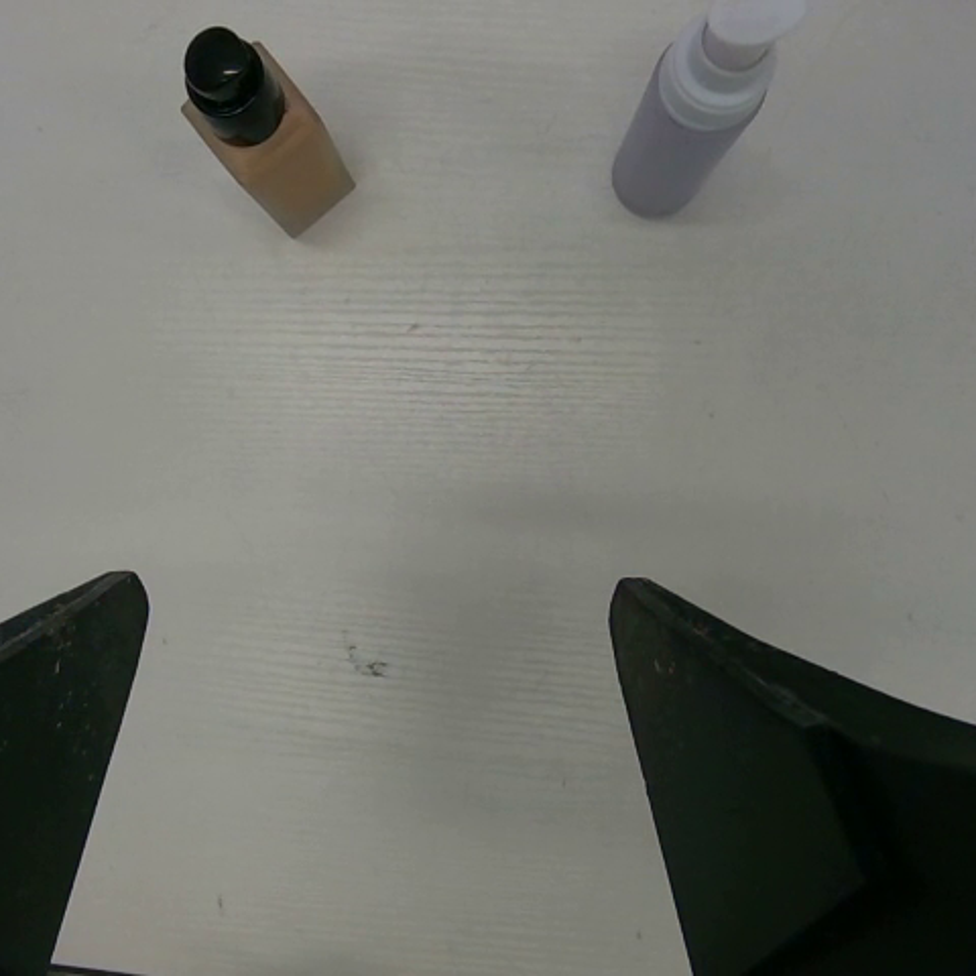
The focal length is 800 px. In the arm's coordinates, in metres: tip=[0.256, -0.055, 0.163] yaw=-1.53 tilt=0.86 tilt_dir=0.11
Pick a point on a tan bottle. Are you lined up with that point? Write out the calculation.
Tan bottle: at (249, 112)
Spot straight below the gripper: (422, 536)
Offset right in the picture ≈ -0.043 m
Offset up in the picture ≈ 0.119 m
Picture right, in the arm's axes = (cos(yaw), sin(yaw)) = (cos(-1.53), sin(-1.53)) = (0.041, -0.999)
Picture up, in the arm's axes = (-sin(yaw), cos(yaw)) = (0.999, 0.041)
Move = offset right × picture right + offset up × picture up = -0.043 × (0.041, -0.999) + 0.119 × (0.999, 0.041) = (0.117, 0.048) m
Target = tip + move = (0.256, -0.055) + (0.117, 0.048) = (0.373, -0.007) m
Distance to move = √(0.117² + 0.048²) = 0.126 m
Lined up (within 0.02 m)? 0.126 ≥ 0.02, so no
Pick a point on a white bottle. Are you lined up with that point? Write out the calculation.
White bottle: at (710, 80)
Spot straight below the gripper: (422, 536)
Offset right in the picture ≈ 0.076 m
Offset up in the picture ≈ 0.121 m
Picture right, in the arm's axes = (cos(yaw), sin(yaw)) = (cos(-1.53), sin(-1.53)) = (0.041, -0.999)
Picture up, in the arm's axes = (-sin(yaw), cos(yaw)) = (0.999, 0.041)
Move = offset right × picture right + offset up × picture up = 0.076 × (0.041, -0.999) + 0.121 × (0.999, 0.041) = (0.124, -0.071) m
Target = tip + move = (0.256, -0.055) + (0.124, -0.071) = (0.380, -0.126) m
Distance to move = √(0.124² + (-0.071)²) = 0.143 m
Lined up (within 0.02 m)? 0.143 ≥ 0.02, so no
